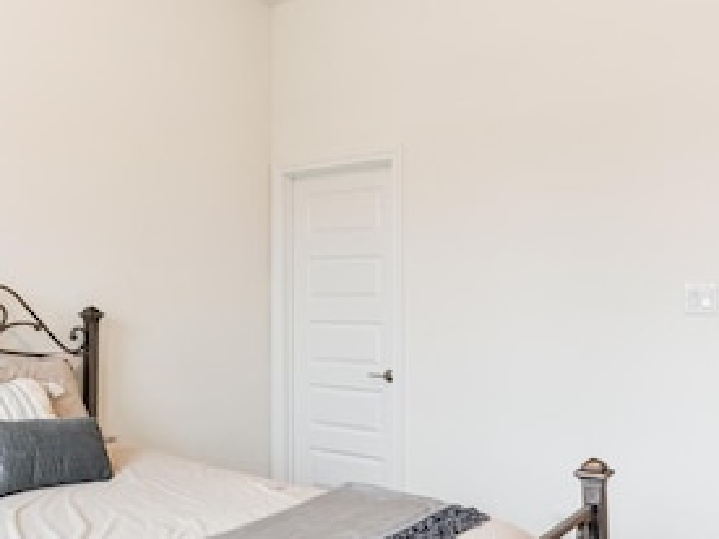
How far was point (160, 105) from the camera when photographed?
392 centimetres

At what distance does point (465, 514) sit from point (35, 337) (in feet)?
6.54

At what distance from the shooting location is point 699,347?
3.38 meters

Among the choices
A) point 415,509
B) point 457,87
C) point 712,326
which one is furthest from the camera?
point 457,87

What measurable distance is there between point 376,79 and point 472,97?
56 cm

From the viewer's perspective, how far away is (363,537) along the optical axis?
6.53ft

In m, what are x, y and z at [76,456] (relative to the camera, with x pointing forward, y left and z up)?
(2.55, 0.95, -0.63)

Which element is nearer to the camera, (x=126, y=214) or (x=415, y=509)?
(x=415, y=509)

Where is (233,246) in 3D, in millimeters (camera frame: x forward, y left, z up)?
(4340, 704, 127)

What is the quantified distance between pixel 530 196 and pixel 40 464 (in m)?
2.43

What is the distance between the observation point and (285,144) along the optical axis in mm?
4581

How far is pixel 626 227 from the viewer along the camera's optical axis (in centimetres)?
356

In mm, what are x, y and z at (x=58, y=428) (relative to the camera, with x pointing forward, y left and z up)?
(2579, 1020, -537)

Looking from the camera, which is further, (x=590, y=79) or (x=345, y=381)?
(x=345, y=381)

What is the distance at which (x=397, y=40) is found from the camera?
4.19m

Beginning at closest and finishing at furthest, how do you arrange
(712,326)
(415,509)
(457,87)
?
(415,509)
(712,326)
(457,87)

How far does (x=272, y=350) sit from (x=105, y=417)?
1.20 metres

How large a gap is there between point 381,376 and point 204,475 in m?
1.65

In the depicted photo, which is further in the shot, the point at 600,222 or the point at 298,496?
the point at 600,222

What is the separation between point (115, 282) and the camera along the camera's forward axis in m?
3.65

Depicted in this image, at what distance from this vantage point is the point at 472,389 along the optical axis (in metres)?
3.90

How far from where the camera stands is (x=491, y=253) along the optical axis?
388cm

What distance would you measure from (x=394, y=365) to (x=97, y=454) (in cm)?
187
